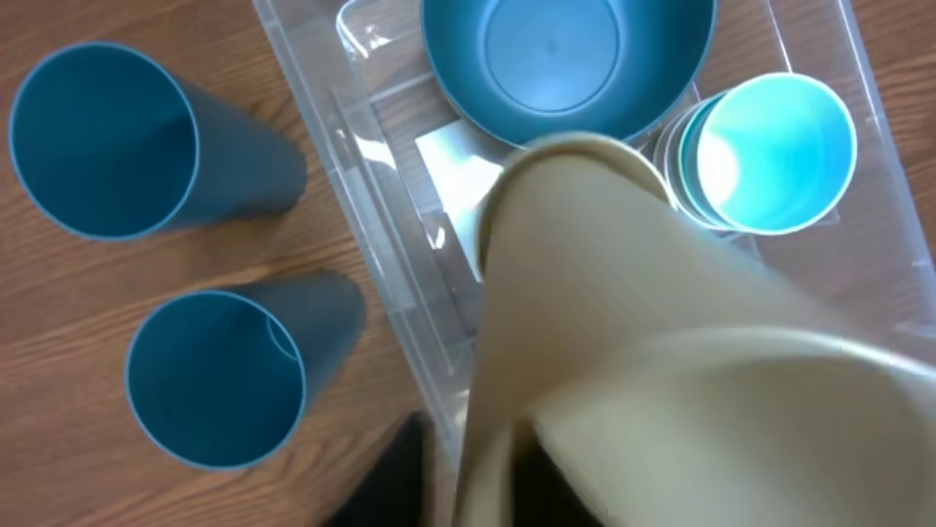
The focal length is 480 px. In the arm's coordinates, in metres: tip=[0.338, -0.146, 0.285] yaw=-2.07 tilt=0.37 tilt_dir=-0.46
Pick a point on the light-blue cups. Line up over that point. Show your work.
Light-blue cups: at (775, 154)
Spot straight below the gripper: (475, 274)
Error right in the image ≈ 0.173 m
Error up in the image ≈ 0.082 m
Image right, in the arm's axes = (cos(yaw), sin(yaw)) = (cos(-2.07), sin(-2.07)) = (-0.479, -0.878)
Image up, in the arm's axes = (-sin(yaw), cos(yaw)) = (0.878, -0.479)
Move = error right × image right + error up × image up = 0.173 × (-0.479, -0.878) + 0.082 × (0.878, -0.479) = (-0.011, -0.191) m
Goal = tip + move = (0.338, -0.146) + (-0.011, -0.191) = (0.327, -0.337) m
Length of the move = √((-0.011)² + (-0.191)²) = 0.191 m
Lined up to begin with (within 0.02 m)? 0.191 ≥ 0.02, so no
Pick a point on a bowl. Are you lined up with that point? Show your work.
Bowl: at (563, 66)
Spot straight below the gripper: (475, 274)
Error right in the image ≈ 0.063 m
Error up in the image ≈ 0.154 m
Image right, in the arm's axes = (cos(yaw), sin(yaw)) = (cos(-2.07), sin(-2.07)) = (-0.479, -0.878)
Image up, in the arm's axes = (-sin(yaw), cos(yaw)) = (0.878, -0.479)
Move = error right × image right + error up × image up = 0.063 × (-0.479, -0.878) + 0.154 × (0.878, -0.479) = (0.105, -0.129) m
Goal = tip + move = (0.338, -0.146) + (0.105, -0.129) = (0.443, -0.275) m
Length of the move = √(0.105² + (-0.129)²) = 0.166 m
Lined up (within 0.02 m)? 0.166 ≥ 0.02, so no
